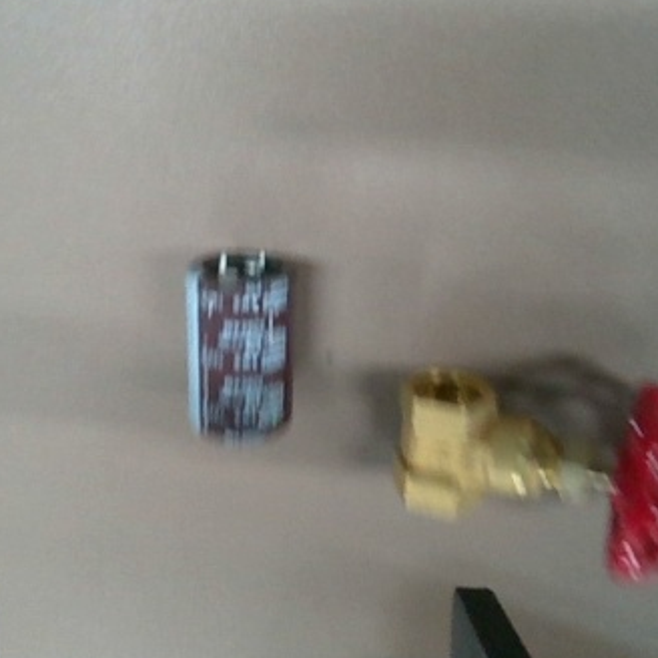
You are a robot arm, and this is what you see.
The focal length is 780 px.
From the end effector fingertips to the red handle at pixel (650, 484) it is 10.5 cm.
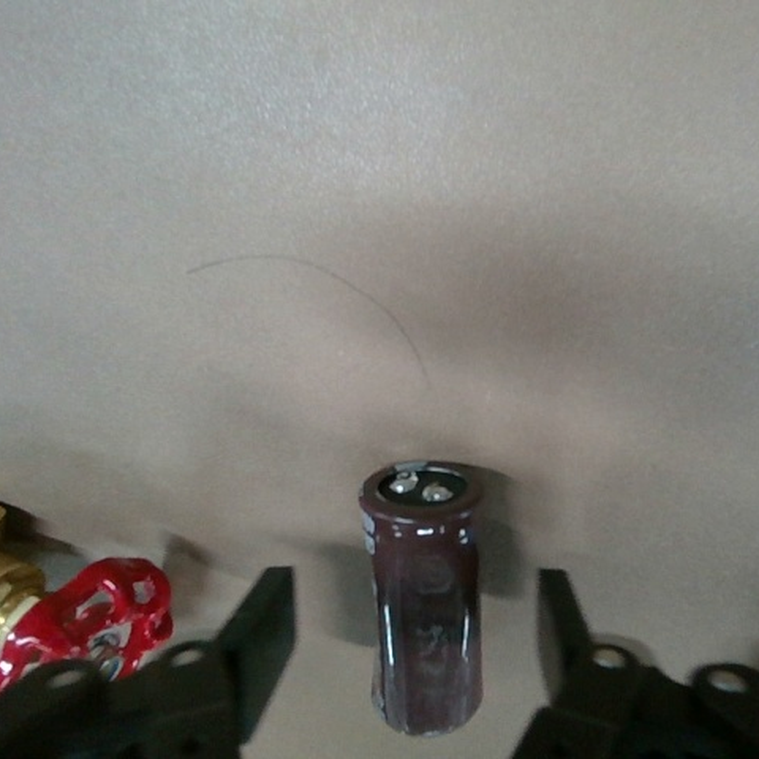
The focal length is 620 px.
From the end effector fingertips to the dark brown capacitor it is 2.7 cm.
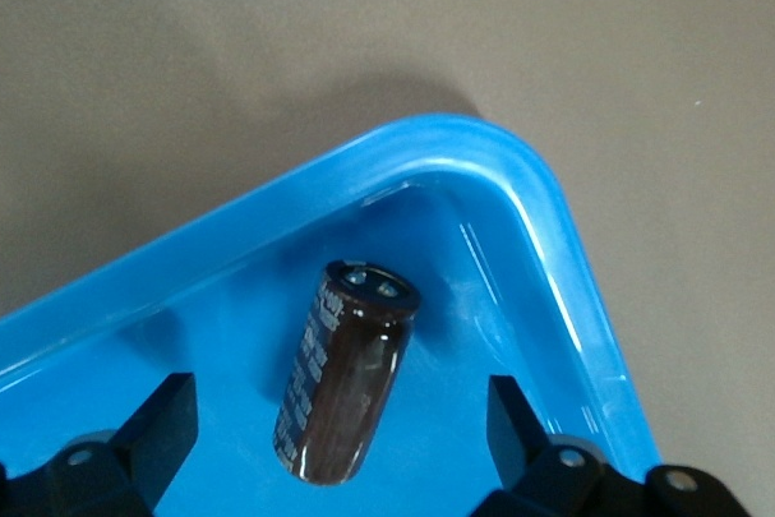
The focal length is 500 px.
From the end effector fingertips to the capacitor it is 3.5 cm.
